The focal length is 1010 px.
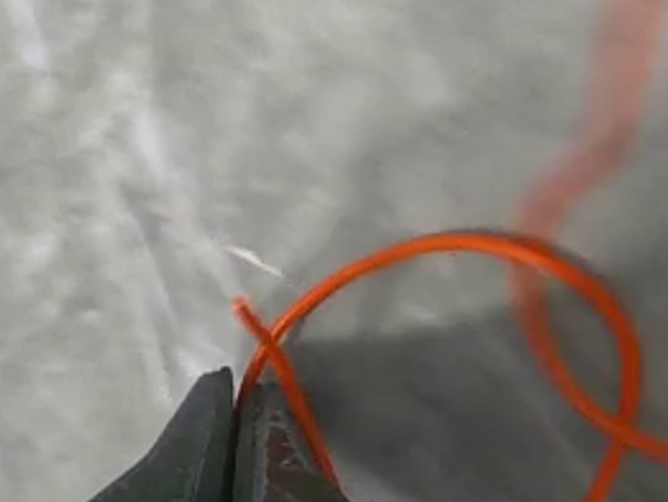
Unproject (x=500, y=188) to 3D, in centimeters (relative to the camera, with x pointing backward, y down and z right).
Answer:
(-11.7, -0.7, 1.9)

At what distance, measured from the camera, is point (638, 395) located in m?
0.12

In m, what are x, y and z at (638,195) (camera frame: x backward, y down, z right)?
(-0.107, -0.006, 0.032)

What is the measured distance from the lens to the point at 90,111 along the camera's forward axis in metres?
0.15

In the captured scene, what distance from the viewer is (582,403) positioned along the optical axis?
12.0cm

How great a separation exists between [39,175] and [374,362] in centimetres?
6.9

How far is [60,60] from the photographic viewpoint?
0.507ft

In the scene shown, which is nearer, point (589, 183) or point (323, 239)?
point (589, 183)

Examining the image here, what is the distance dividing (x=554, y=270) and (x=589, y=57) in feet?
0.08

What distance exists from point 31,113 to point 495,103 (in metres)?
0.08

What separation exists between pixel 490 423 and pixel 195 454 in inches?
1.64

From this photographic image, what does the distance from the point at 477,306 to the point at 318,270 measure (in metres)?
0.02

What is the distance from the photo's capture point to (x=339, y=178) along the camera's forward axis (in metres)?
0.13

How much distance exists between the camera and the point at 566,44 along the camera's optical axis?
10.6 cm

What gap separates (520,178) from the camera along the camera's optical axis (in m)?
0.12

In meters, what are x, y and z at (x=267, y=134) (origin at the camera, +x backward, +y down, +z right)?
(-0.135, -0.016, -0.009)

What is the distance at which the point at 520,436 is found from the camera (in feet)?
0.42

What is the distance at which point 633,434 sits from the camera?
11.8 cm

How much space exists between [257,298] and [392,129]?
0.123 feet
